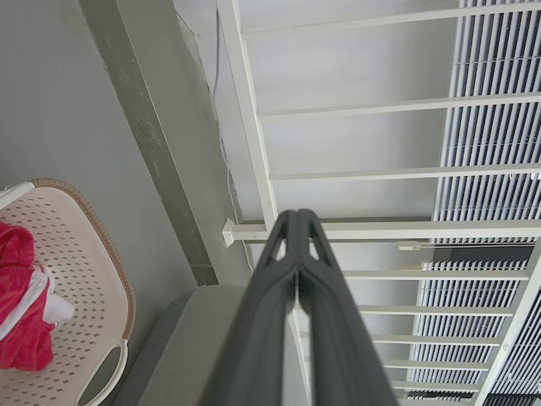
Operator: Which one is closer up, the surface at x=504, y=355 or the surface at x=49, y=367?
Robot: The surface at x=49, y=367 is nearer the lens.
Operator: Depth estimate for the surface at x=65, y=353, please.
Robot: Estimated at 47.2 cm.
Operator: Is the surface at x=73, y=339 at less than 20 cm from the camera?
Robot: no
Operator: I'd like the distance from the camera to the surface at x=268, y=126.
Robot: Maybe 104.5 cm.
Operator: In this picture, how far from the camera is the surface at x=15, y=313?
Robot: The surface at x=15, y=313 sits about 35.9 cm away.
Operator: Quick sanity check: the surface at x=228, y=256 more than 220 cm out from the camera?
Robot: no
